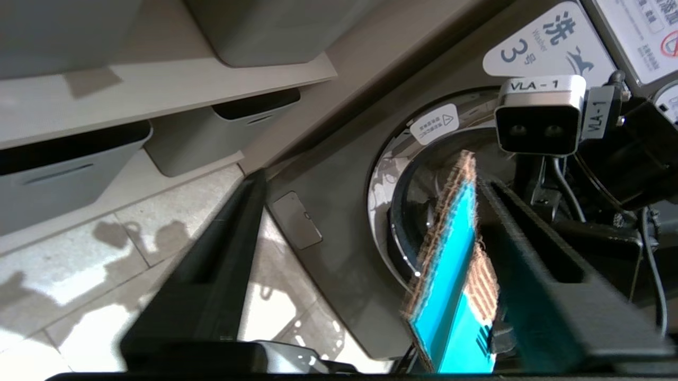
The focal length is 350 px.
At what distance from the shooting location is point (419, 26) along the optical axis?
0.598 meters

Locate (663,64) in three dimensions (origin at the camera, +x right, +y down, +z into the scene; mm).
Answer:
(454, -178, 476)

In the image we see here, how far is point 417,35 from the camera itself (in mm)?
607

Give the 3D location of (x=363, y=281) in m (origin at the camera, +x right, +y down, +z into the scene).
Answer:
(0.073, 0.238, 0.932)

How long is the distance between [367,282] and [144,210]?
58.8 centimetres

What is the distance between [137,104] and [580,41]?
628mm

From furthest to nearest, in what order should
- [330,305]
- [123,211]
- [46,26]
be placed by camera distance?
[330,305], [123,211], [46,26]

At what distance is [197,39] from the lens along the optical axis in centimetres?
56.1

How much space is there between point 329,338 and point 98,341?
57.8 cm

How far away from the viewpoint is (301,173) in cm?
87.8

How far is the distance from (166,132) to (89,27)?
372 millimetres

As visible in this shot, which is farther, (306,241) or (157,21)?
(306,241)

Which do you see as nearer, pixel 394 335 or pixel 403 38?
pixel 403 38

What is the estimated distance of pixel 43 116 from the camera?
362 millimetres

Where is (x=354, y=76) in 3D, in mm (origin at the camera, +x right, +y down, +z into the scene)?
(37, -237, 709)

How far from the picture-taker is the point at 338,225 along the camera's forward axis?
2.908ft

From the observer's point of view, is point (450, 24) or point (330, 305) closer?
point (450, 24)

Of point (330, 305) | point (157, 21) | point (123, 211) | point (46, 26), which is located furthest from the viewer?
point (330, 305)

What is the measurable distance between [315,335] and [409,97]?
701 mm

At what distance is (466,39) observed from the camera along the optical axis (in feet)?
1.922

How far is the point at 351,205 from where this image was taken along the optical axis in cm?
83.6

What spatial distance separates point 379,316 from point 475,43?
0.714 m

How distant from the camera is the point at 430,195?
0.742 meters
